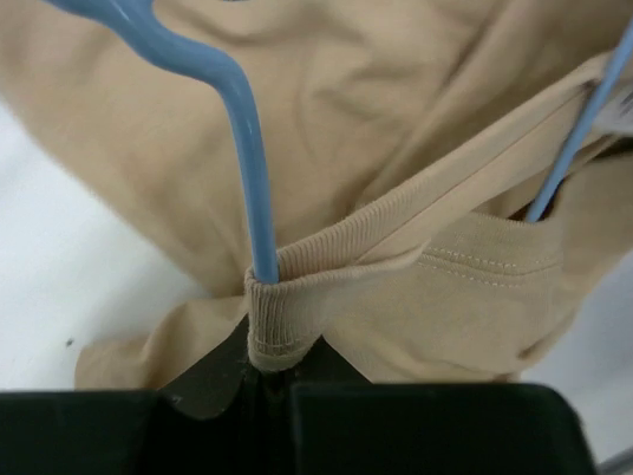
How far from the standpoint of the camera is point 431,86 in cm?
17.7

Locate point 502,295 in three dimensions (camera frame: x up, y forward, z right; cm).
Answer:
(-2.5, 20.0, 8.0)

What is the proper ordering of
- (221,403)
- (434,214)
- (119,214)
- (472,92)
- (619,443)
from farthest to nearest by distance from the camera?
1. (619,443)
2. (119,214)
3. (472,92)
4. (434,214)
5. (221,403)

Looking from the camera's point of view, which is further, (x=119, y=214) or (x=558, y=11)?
(x=119, y=214)

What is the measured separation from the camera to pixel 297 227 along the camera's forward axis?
0.613ft

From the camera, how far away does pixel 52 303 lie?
0.702 feet

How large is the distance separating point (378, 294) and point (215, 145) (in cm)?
9.2

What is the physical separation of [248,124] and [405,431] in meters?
0.080

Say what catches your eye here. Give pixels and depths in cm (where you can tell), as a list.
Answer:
- hanger (258,173)
- t-shirt (393,78): 17.5 cm

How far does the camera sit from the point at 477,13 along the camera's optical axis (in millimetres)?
168

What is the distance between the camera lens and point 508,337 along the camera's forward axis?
0.209 metres

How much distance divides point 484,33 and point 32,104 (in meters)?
0.179

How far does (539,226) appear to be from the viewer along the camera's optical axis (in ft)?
0.613

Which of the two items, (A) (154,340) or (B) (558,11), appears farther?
(A) (154,340)

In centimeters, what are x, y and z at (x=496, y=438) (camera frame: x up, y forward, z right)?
(-1.4, 3.2, 1.2)

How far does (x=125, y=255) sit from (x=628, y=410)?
25.7 centimetres

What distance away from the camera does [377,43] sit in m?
0.169

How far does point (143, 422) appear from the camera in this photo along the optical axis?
0.036m
